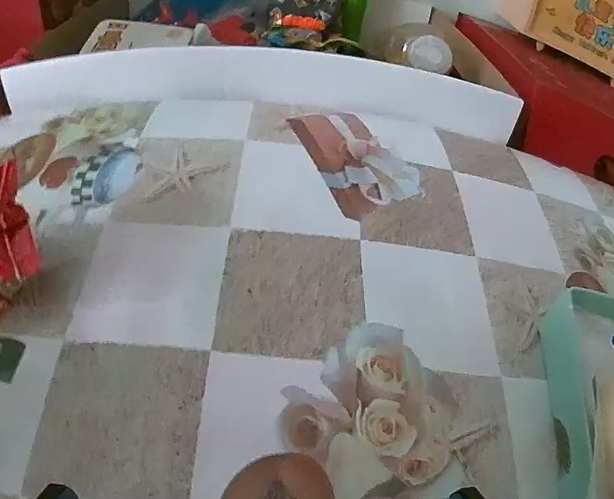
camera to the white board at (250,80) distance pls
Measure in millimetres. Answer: Around 293 millimetres
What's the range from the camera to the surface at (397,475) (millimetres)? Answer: Around 132 millimetres
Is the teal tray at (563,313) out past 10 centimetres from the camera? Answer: Yes
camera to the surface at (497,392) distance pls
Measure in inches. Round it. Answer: Around 6 inches
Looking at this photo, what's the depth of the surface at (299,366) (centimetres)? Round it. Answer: Around 16 centimetres
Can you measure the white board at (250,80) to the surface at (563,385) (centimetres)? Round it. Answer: Around 26 centimetres
